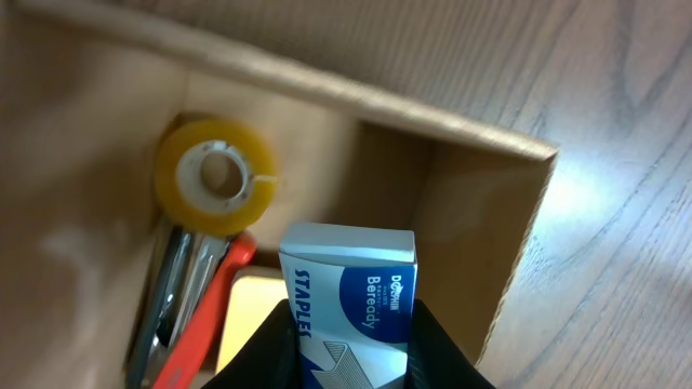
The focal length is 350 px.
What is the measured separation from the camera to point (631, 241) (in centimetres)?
20.7

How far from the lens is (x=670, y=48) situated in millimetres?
185

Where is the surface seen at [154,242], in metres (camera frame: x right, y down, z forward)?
(-0.098, 0.024, 0.176)

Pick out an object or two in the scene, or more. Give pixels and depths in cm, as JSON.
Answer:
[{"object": "yellow tape roll", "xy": [216, 177], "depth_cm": 17.3}, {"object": "container", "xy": [475, 226], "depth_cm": 11.6}]

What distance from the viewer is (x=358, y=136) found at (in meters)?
0.181

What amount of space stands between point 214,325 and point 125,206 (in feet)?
0.242

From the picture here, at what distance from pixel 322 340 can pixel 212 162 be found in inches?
4.75

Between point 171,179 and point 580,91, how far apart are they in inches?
8.42

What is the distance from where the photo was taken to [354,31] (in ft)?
0.571

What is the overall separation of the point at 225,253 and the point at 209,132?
5.9 cm

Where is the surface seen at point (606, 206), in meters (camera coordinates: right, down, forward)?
(0.149, 0.007, 0.202)

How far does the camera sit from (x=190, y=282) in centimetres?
17.7

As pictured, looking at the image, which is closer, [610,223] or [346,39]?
[346,39]

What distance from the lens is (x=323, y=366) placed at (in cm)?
8.0

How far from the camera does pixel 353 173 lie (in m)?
0.185

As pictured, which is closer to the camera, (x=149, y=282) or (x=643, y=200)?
(x=149, y=282)

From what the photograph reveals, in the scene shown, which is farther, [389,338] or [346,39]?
[346,39]

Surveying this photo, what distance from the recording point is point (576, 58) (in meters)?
0.183
